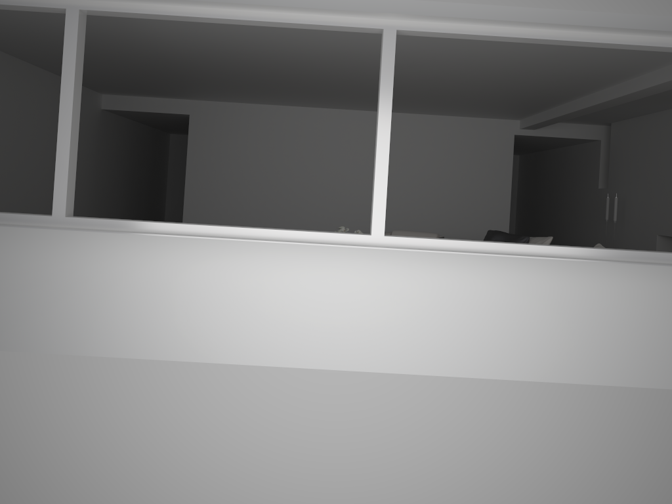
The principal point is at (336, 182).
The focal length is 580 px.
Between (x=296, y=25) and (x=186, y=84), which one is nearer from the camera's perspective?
(x=296, y=25)

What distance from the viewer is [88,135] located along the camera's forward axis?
8782mm

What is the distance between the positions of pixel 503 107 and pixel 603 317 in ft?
15.4

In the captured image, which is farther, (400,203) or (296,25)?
(400,203)

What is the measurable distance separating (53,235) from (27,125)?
382 cm

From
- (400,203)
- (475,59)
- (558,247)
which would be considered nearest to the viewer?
(558,247)

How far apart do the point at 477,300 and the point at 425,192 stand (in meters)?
5.44

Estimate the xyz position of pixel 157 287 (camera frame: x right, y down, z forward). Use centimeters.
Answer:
(-119, 69, 383)

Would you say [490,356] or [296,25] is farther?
[490,356]

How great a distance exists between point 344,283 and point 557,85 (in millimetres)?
3899

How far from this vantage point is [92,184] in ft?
29.7

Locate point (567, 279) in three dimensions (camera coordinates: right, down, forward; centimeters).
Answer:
(155, 65, 387)

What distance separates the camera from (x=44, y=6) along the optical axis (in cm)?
353

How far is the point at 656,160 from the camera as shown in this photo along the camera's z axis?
7.67 metres

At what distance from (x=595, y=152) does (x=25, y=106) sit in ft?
27.5

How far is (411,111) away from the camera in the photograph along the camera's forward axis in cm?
900

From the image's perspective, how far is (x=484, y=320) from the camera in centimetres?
386

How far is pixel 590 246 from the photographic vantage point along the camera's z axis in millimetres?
9423

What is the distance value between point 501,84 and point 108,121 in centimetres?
637

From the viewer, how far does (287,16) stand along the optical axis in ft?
11.6

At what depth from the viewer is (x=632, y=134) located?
8323mm

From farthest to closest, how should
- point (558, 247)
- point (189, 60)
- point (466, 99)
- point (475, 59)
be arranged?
1. point (466, 99)
2. point (189, 60)
3. point (475, 59)
4. point (558, 247)

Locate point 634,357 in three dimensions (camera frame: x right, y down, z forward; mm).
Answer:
(1999, 1168, 3864)
